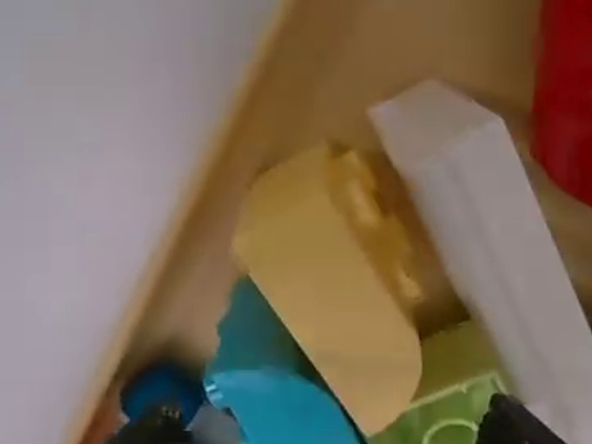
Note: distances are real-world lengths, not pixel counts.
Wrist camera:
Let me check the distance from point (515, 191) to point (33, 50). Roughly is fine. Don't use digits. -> Four inches
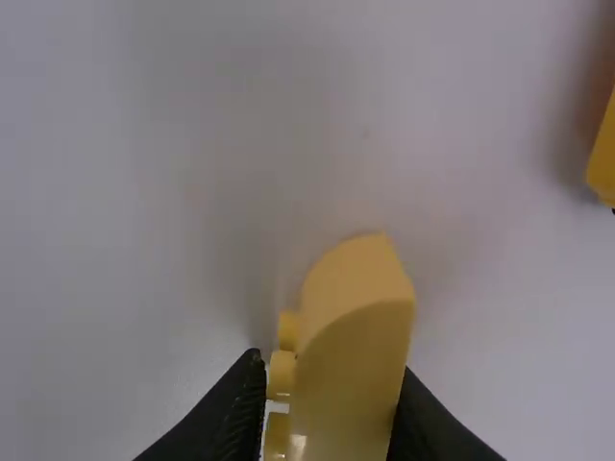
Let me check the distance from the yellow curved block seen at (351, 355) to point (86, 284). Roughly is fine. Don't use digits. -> Three inches
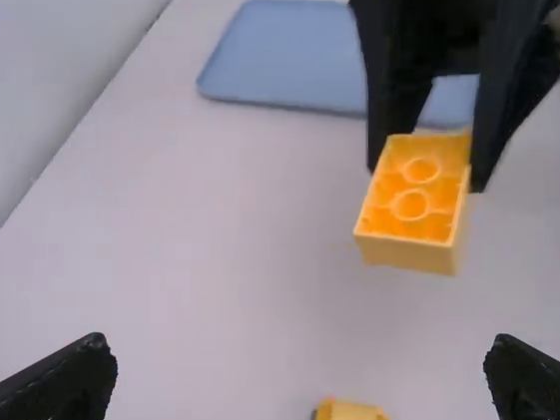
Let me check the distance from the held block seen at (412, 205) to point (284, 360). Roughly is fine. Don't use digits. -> Ten inches
